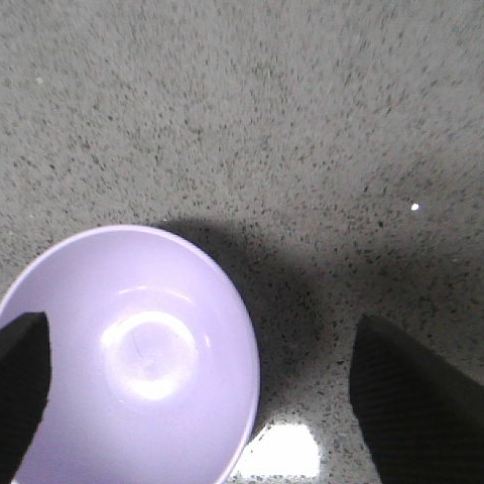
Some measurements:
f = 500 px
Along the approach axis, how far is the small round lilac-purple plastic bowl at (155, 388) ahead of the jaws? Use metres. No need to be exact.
0.11 m.
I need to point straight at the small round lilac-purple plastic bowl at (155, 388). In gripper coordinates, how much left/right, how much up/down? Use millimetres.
Left: 23 mm, then down: 98 mm.
